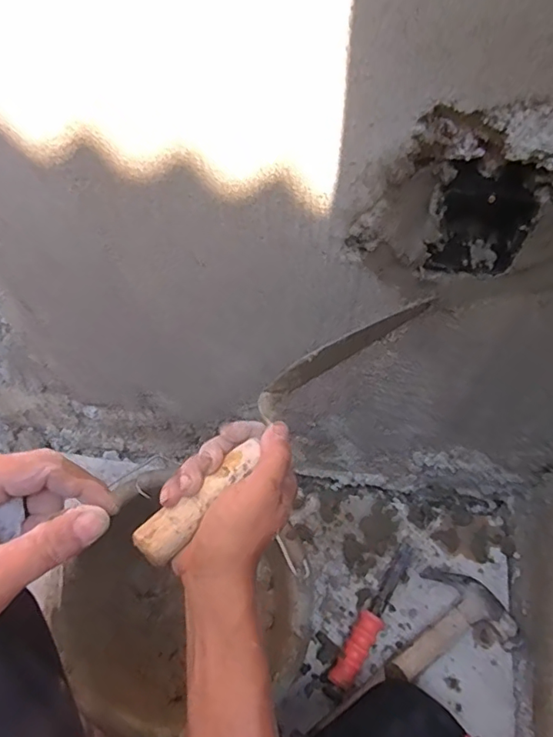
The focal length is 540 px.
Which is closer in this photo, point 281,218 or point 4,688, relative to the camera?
point 4,688

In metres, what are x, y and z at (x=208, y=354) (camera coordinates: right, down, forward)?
(-0.075, -0.015, 0.594)

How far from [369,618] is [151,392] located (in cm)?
38.1

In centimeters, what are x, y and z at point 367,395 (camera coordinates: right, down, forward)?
(9.9, 3.0, 58.9)

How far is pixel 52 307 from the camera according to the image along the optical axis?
55.7 centimetres

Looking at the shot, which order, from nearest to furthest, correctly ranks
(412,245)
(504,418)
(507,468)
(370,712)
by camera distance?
(412,245) < (370,712) < (504,418) < (507,468)

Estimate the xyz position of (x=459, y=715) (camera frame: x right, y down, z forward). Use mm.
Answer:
(211, 401, 602)

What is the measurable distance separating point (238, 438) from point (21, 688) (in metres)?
0.21

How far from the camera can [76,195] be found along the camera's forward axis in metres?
0.44

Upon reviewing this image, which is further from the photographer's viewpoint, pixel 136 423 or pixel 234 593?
pixel 136 423

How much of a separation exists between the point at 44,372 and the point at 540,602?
0.66 m

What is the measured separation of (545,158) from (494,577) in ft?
1.72

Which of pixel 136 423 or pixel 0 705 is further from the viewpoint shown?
pixel 136 423

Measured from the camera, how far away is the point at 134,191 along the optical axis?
1.412 feet

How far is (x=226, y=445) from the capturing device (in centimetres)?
41.2

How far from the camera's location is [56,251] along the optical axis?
1.640ft

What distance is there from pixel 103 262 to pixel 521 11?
36.1 centimetres

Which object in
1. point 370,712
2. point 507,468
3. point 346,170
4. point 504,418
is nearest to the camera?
point 346,170

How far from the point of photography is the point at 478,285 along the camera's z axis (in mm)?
452

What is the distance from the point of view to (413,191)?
1.323 feet

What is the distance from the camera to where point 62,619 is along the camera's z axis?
0.52m

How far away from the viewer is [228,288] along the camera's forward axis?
19.68 inches

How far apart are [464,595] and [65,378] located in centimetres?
55.9
